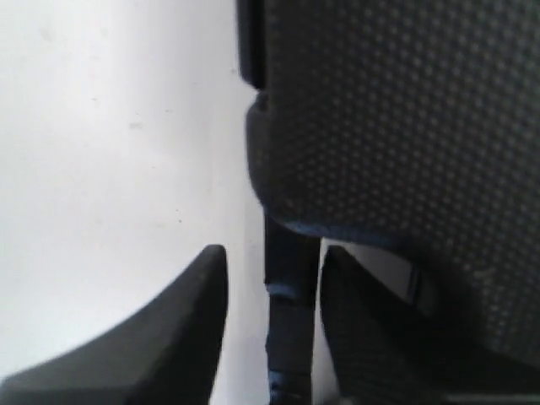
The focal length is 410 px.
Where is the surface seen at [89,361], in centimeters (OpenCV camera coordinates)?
(-2.6, 2.6, 6.1)

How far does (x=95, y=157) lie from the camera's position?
15.0 centimetres

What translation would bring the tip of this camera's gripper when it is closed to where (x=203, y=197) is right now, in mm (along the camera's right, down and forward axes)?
(-24, -27, 23)

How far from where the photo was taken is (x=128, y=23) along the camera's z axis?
12.4 cm

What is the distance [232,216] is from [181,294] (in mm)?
45

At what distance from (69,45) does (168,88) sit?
0.04 m

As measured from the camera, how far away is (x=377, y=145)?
0.198 ft

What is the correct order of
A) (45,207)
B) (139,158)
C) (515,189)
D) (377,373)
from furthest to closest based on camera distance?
(45,207), (139,158), (377,373), (515,189)

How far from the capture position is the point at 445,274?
0.07 m

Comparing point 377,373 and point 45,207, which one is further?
point 45,207

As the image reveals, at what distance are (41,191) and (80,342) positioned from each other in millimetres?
116

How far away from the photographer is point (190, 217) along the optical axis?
149 mm

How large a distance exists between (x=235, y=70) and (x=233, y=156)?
0.089 feet

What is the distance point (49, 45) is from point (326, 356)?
0.14 metres

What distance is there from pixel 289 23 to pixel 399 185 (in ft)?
0.09

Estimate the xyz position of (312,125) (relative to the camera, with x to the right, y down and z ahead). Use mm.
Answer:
(7, -9, 62)

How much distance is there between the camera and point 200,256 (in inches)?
4.97

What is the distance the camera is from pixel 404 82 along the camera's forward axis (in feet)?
0.18

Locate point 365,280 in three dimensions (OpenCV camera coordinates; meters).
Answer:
(0.024, 0.024, 0.102)

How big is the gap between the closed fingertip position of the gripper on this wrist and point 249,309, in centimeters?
4.3

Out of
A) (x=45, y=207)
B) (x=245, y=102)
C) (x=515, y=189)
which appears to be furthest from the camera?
(x=45, y=207)

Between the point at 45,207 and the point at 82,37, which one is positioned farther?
the point at 45,207

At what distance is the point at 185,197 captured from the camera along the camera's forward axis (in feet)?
0.48

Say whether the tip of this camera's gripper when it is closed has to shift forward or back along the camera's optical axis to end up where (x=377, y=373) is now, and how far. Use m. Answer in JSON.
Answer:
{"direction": "back", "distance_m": 0.023}

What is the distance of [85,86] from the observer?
13.8 centimetres

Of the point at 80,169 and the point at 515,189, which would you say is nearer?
the point at 515,189

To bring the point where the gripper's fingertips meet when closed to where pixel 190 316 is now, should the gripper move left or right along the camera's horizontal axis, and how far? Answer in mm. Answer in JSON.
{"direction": "left", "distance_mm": 20}
